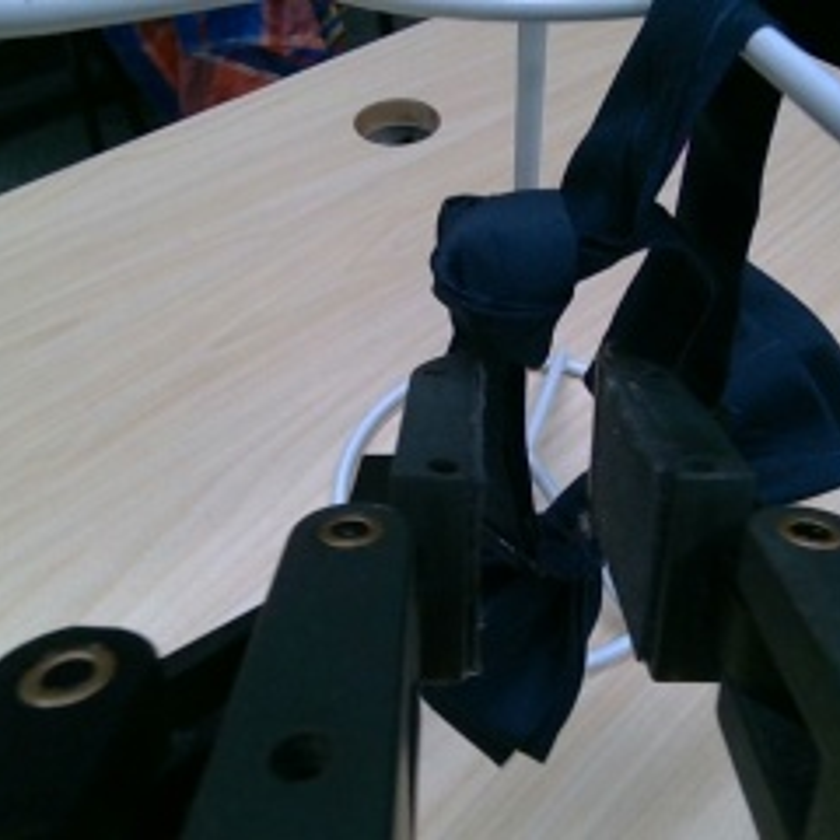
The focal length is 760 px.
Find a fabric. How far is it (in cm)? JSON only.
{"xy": [201, 57], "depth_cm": 89.9}
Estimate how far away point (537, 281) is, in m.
0.110
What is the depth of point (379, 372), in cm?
31.9
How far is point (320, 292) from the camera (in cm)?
34.9
